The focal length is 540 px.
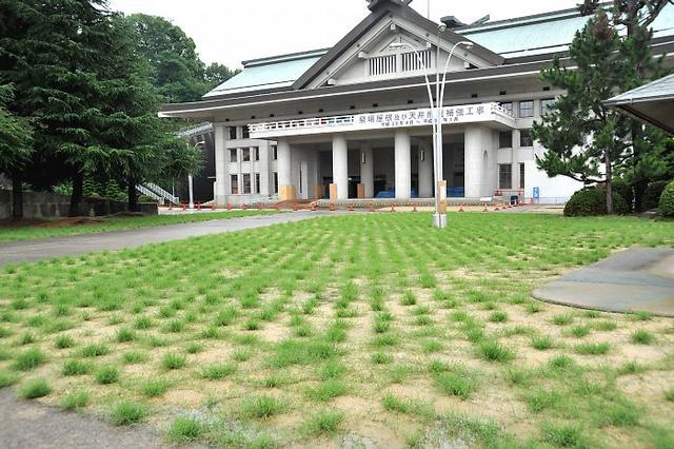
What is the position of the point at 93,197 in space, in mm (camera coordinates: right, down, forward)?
(-13997, -1542, 30875)

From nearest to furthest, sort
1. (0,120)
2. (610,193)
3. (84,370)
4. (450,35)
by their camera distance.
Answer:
(84,370) < (0,120) < (610,193) < (450,35)

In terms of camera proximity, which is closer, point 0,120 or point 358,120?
point 0,120

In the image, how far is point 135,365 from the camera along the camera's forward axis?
14.9ft

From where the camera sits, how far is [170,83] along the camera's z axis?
75625mm

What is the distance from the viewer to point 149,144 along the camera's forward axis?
2461cm

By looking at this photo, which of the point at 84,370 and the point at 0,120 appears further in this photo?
the point at 0,120

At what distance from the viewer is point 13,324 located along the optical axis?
604cm

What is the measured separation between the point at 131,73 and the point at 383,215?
14.3 metres

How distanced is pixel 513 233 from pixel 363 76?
106 ft

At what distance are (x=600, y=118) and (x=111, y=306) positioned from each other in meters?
21.2

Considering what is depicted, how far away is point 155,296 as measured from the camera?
744 centimetres

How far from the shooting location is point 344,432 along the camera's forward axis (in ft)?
10.7

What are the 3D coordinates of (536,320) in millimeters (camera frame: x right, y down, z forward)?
(2096, 1012, 5648)

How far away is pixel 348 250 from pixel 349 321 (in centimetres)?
691

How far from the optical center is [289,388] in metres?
3.93

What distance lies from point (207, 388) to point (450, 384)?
178cm

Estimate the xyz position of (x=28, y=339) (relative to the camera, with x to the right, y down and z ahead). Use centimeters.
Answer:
(-303, 113, 529)

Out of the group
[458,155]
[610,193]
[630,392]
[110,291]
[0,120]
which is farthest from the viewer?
[458,155]

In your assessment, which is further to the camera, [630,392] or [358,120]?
[358,120]

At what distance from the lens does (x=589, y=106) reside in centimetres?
2145

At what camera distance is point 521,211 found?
30469mm

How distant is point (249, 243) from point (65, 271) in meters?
5.09
